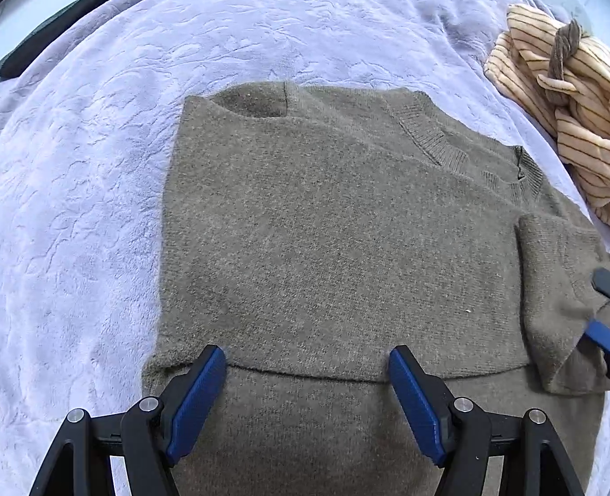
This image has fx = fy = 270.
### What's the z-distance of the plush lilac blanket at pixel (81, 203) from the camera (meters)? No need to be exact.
0.14

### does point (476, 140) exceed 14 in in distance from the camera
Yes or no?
no

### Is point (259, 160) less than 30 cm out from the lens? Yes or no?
yes

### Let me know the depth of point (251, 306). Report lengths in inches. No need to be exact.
5

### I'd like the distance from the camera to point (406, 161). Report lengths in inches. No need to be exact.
7

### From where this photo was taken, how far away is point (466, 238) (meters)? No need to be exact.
0.15

